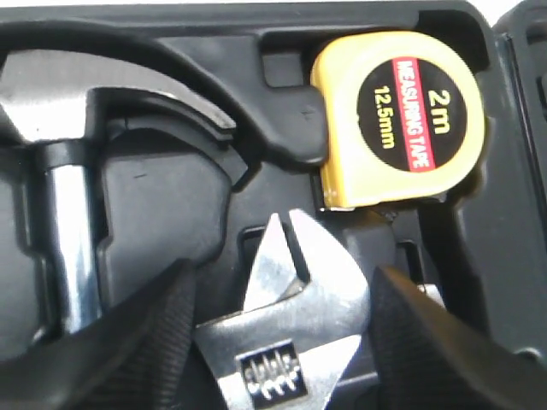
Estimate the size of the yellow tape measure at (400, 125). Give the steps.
Actual span: about 5.7 cm
Endpoints: (391, 32), (408, 197)
Span in pixels = sqrt((408 - 391)^2 + (197 - 32)^2) = 166 px
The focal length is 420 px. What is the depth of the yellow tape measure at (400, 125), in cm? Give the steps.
Depth = focal length * actual span / span in pixels = 420 * 5.7 / 166 = 14.4 cm
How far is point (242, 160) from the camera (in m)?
0.152
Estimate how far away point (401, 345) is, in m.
0.095
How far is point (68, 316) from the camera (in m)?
0.116
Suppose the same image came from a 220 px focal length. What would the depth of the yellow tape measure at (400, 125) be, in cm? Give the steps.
Depth = focal length * actual span / span in pixels = 220 * 5.7 / 166 = 7.6 cm
